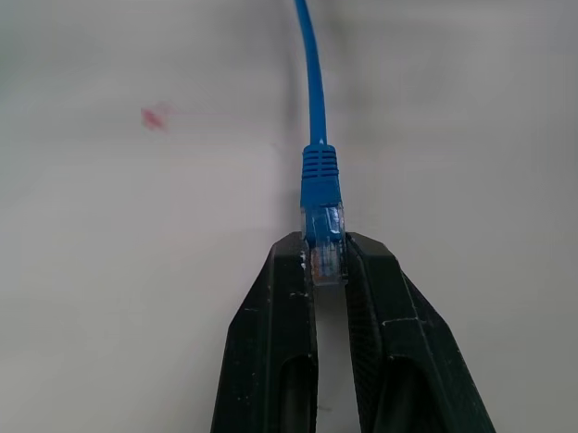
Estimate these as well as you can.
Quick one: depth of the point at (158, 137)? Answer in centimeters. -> about 12.6 cm
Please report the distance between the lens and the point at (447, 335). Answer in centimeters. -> about 6.3 cm
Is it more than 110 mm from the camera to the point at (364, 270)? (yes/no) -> no
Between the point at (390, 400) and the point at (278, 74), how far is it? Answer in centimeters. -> about 11.1 cm
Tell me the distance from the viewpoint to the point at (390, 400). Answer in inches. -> about 2.5 in
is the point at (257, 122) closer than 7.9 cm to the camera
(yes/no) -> no
